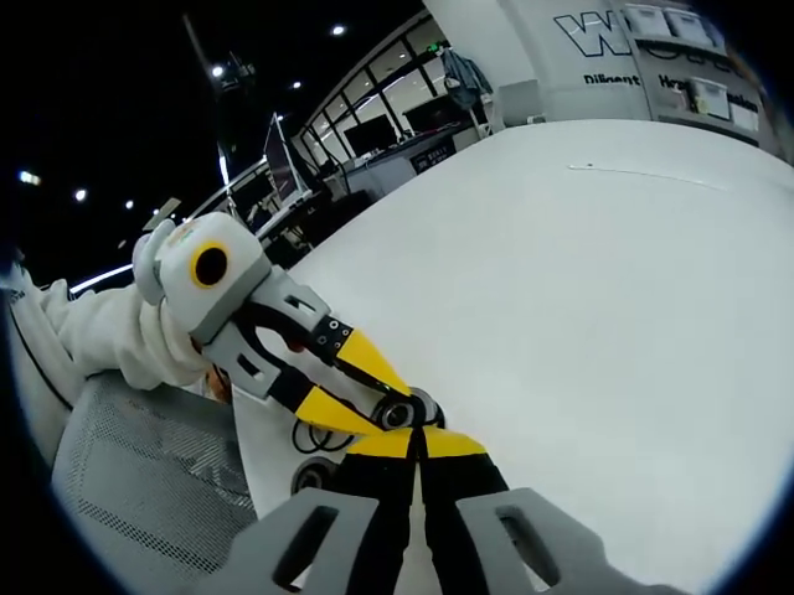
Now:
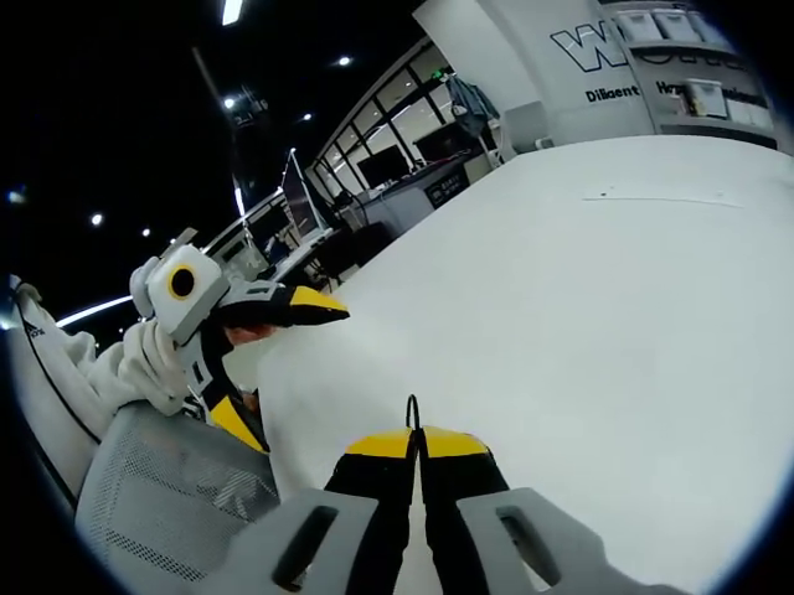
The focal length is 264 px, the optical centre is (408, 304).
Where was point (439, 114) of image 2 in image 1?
[432, 87]
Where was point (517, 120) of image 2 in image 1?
[511, 97]
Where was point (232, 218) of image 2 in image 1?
[216, 188]
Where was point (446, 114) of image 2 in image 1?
[438, 87]
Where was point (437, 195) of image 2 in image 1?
[423, 165]
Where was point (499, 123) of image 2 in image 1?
[491, 98]
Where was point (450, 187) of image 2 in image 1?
[437, 158]
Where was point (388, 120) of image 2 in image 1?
[379, 91]
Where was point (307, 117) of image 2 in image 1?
[296, 85]
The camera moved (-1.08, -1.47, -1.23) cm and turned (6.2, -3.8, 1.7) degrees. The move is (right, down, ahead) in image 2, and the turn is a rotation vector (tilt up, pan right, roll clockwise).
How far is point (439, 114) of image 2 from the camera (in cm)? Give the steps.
In image 1: (432, 87)
Lens distortion: too large to triangulate
Depth ≈ 284.5 cm
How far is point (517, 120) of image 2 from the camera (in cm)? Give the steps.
In image 1: (511, 97)
Lens distortion: too large to triangulate
Depth ≈ 168.9 cm
